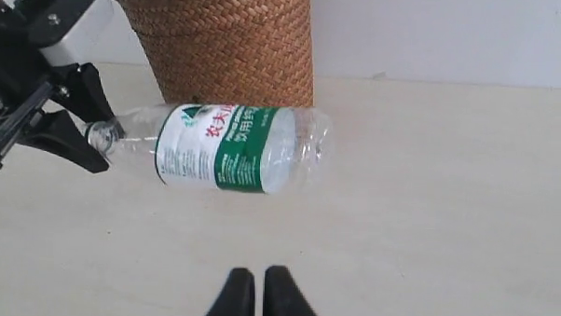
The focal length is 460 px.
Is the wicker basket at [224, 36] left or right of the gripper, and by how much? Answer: 3 cm left
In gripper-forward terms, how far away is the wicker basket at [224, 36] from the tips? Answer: about 40 cm
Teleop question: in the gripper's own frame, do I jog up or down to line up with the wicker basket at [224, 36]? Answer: up
